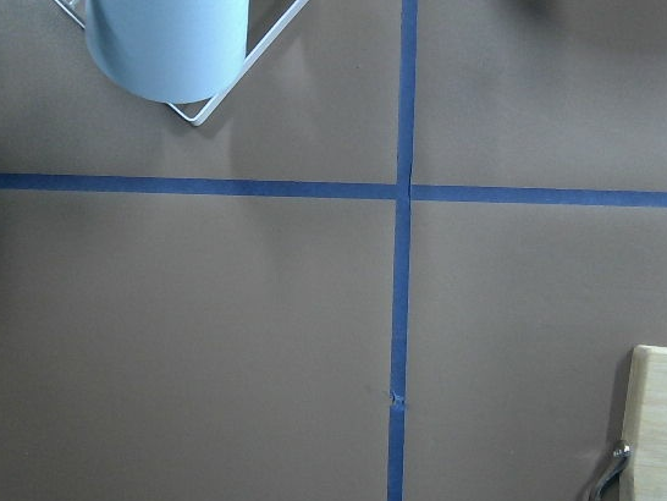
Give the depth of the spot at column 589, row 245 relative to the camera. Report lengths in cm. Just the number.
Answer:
36.8
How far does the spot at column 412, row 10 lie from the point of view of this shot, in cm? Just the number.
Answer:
36.4
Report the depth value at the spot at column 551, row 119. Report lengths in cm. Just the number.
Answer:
36.7
